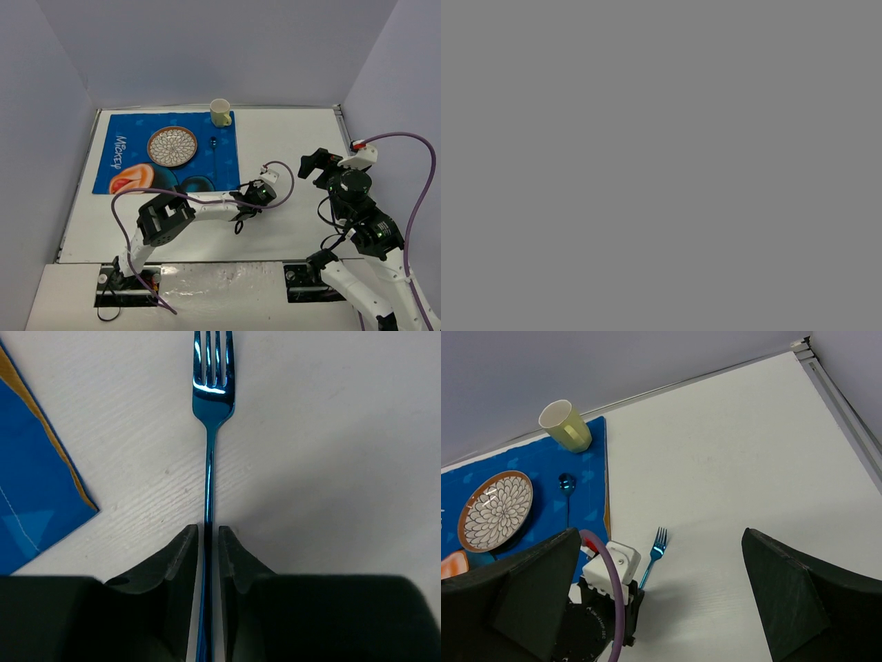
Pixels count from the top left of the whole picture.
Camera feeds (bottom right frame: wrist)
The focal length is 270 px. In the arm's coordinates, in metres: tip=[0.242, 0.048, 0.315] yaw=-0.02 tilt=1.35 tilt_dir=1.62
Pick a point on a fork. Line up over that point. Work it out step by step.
Fork: at (656, 553)
Going straight down, the gripper lands at: (722, 601)
Error right in the image ≈ -0.107 m
Error up in the image ≈ 0.085 m
Image right, in the arm's axes = (cos(yaw), sin(yaw)) = (cos(-0.02), sin(-0.02)) = (1.000, -0.020)
Image up, in the arm's axes = (-sin(yaw), cos(yaw)) = (0.020, 1.000)
Move = error right × image right + error up × image up = -0.107 × (1.000, -0.020) + 0.085 × (0.020, 1.000) = (-0.105, 0.087) m
New position = tip + move = (0.242, 0.048) + (-0.105, 0.087) = (0.137, 0.135) m
Distance to move = √((-0.105)² + 0.087²) = 0.136 m
Lined up to begin with (within 0.02 m)? 0.136 ≥ 0.02, so no
